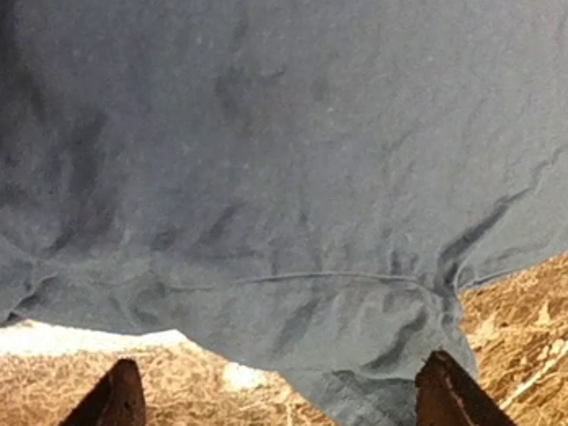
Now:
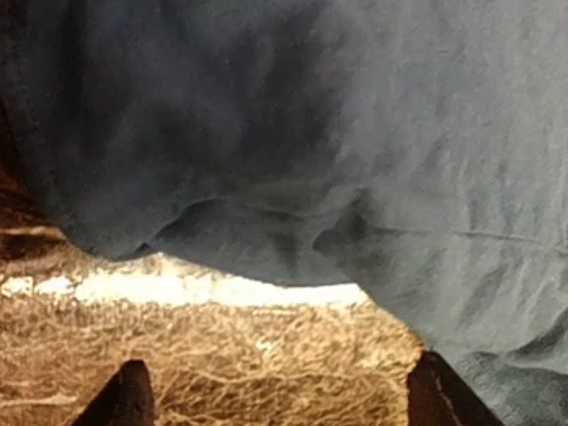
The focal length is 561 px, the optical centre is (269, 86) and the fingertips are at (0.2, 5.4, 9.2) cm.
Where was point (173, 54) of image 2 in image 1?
[4, 174]
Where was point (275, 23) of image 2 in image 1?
[70, 141]
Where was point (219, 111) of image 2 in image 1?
[40, 214]
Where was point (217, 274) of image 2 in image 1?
[78, 330]
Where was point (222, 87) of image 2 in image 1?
[40, 195]
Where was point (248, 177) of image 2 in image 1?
[65, 260]
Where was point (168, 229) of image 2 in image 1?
[27, 301]
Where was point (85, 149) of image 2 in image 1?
out of view
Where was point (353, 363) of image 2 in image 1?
[217, 389]
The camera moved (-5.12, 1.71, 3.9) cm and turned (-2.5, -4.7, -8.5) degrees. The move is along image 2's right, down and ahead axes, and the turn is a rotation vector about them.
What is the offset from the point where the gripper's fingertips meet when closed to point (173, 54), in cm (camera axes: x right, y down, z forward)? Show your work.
Match in image 1: (4, 174)
Lens distortion: too large to triangulate
Depth ≈ 13.4 cm
Right of the camera = (x − centre x) × depth / focal length = (173 − 269) × 13.4 / 561 = -2.3 cm
Down from the camera = (y − centre y) × depth / focal length = (54 − 86) × 13.4 / 561 = -0.8 cm
Offset = (right, down, depth) − fingertips = (-2.3, -0.8, 13.4) − (0.2, 5.4, 9.2) = (-2.5, -6.2, 4.2) cm
Between the fingers? no
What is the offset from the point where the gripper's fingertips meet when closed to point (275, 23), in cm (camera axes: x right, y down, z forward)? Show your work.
Match in image 1: (70, 141)
Lens distortion: small
Corrected for the turn = (70, 141) rotated by (2.5, 4.7, 8.5) degrees = (117, 90)
Shift in x = 117 − 275 = -158 px
Pixels from centre = 117 − 269 = -152 px
Depth = (focal length × move right − pixels from centre × move ahead) / shift = (561 × (-5.12) − (-152) × 3.9) / (-158) = (-2872.32 − (-592.8)) / (-158) = -2279.52 / (-158) = 14.4 cm
Right of the camera = (x − centre x) × depth / focal length = (275 − 269) × 14.4 / 561 = 0.2 cm
Down from the camera = (y − centre y) × depth / focal length = (23 − 86) × 14.4 / 561 = -1.6 cm
Offset = (right, down, depth) − fingertips = (0.2, -1.6, 14.4) − (0.2, 5.4, 9.2) = (0.0, -7.0, 5.2) cm
Between the fingers? no
